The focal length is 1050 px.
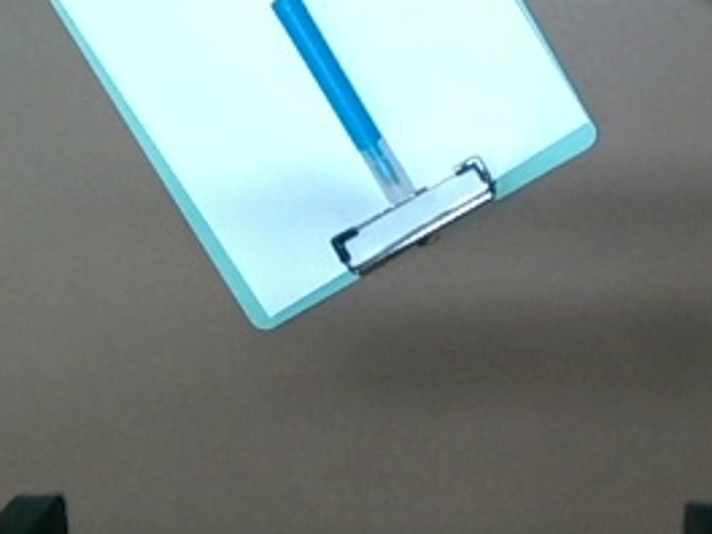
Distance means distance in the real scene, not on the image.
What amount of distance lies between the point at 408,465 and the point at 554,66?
9.60 inches

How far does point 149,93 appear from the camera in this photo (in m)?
0.581

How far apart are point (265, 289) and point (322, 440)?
0.312 feet

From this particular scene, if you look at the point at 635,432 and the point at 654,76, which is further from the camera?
the point at 635,432

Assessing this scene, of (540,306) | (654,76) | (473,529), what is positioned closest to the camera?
(654,76)

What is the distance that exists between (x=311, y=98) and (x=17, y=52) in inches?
6.52

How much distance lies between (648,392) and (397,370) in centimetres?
14.3

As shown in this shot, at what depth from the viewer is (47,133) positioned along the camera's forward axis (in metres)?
0.596

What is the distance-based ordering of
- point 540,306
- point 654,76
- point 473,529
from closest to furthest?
point 654,76 < point 540,306 < point 473,529

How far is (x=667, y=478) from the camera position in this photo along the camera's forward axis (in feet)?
1.973

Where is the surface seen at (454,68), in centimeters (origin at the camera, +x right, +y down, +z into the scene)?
(5.4, -10.8, 55.7)

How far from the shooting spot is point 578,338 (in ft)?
1.928

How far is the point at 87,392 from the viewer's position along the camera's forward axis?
0.631 meters

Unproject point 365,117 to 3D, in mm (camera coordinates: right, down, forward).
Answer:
(6, -81, 559)

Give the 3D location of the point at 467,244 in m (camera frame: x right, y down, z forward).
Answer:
(0.063, -0.013, 0.582)

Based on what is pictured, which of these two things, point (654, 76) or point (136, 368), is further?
point (136, 368)

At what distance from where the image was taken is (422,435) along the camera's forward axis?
613 millimetres

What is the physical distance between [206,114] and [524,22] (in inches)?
7.15

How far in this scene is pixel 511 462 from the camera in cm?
61.0

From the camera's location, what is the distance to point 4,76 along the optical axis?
1.937ft

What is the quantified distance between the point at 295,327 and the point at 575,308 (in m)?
0.159

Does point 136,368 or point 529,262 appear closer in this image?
point 529,262

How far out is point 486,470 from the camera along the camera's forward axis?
61.3cm
